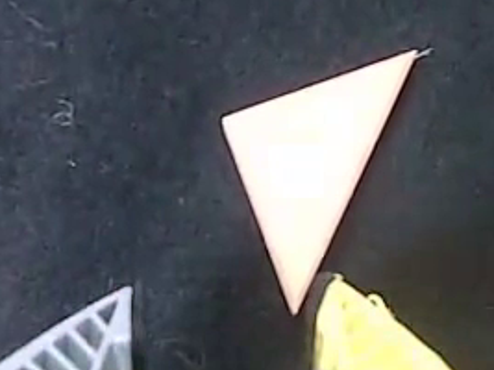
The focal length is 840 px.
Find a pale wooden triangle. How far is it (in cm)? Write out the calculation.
Position in the image: (302, 147)
Edges: (222, 120), (356, 183)
Size in the image = √((356 − 222)² + (183 − 120)²) = 148 px
Actual size ≈ 2.6 cm
Distance from the camera = focal length × actual size / size in the image = 840 × 2.6 / 148 = 14.8 cm
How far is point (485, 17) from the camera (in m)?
0.15
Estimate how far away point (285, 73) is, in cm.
15.1
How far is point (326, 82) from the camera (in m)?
0.15
